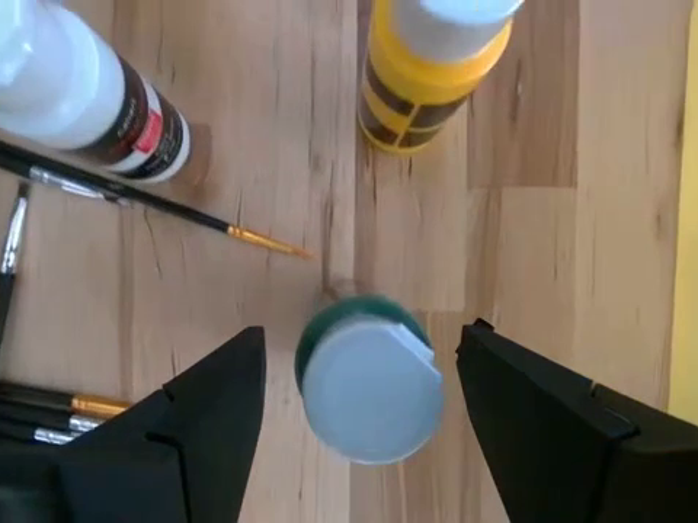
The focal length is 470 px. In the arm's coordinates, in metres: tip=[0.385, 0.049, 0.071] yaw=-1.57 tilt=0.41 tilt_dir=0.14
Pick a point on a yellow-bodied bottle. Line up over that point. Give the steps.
Yellow-bodied bottle: at (425, 79)
Where the gripper would land: (371, 342)
Gap right in the image ≈ 0.013 m
Gap up in the image ≈ 0.064 m
Image right, in the arm's axes = (cos(yaw), sin(yaw)) = (cos(-1.57), sin(-1.57)) = (0.001, -1.000)
Image up, in the arm's axes = (-sin(yaw), cos(yaw)) = (1.000, 0.001)
Move = gap right × image right + gap up × image up = 0.013 × (0.001, -1.000) + 0.064 × (1.000, 0.001) = (0.064, -0.013) m
Target = tip + move = (0.385, 0.049) + (0.064, -0.013) = (0.449, 0.036) m
Distance to move = √(0.064² + (-0.013)²) = 0.065 m
Already lined up (within 0.02 m)? 0.065 ≥ 0.02, so no
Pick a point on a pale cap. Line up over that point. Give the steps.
Pale cap: at (370, 391)
Where the gripper would land: (371, 342)
Gap right in the image ≈ -0.001 m
Gap up in the image ≈ -0.009 m
Image right, in the arm's axes = (cos(yaw), sin(yaw)) = (cos(-1.57), sin(-1.57)) = (0.001, -1.000)
Image up, in the arm's axes = (-sin(yaw), cos(yaw)) = (1.000, 0.001)
Move = gap right × image right + gap up × image up = -0.001 × (0.001, -1.000) + (-0.009) × (1.000, 0.001) = (-0.009, 0.001) m
Target = tip + move = (0.385, 0.049) + (-0.009, 0.001) = (0.376, 0.050) m
Distance to move = √((-0.009)² + 0.001²) = 0.009 m
Already lined up (within 0.02 m)? 0.009 < 0.02, so yes
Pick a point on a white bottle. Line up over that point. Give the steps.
White bottle: at (55, 87)
Where the gripper would land: (371, 342)
Gap right in the image ≈ -0.072 m
Gap up in the image ≈ 0.058 m
Image right, in the arm's axes = (cos(yaw), sin(yaw)) = (cos(-1.57), sin(-1.57)) = (0.001, -1.000)
Image up, in the arm's axes = (-sin(yaw), cos(yaw)) = (1.000, 0.001)
Move = gap right × image right + gap up × image up = -0.072 × (0.001, -1.000) + 0.058 × (1.000, 0.001) = (0.058, 0.072) m
Target = tip + move = (0.385, 0.049) + (0.058, 0.072) = (0.443, 0.121) m
Distance to move = √(0.058² + 0.072²) = 0.092 m
Already lined up (within 0.02 m)? 0.092 ≥ 0.02, so no
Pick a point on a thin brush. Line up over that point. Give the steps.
Thin brush: at (143, 205)
Where the gripper would land: (371, 342)
Gap right in the image ≈ -0.089 m
Gap up in the image ≈ 0.045 m
Image right, in the arm's axes = (cos(yaw), sin(yaw)) = (cos(-1.57), sin(-1.57)) = (0.001, -1.000)
Image up, in the arm's axes = (-sin(yaw), cos(yaw)) = (1.000, 0.001)
Move = gap right × image right + gap up × image up = -0.089 × (0.001, -1.000) + 0.045 × (1.000, 0.001) = (0.045, 0.089) m
Target = tip + move = (0.385, 0.049) + (0.045, 0.089) = (0.430, 0.138) m
Distance to move = √(0.045² + 0.089²) = 0.100 m
Already lined up (within 0.02 m)? 0.100 ≥ 0.02, so no
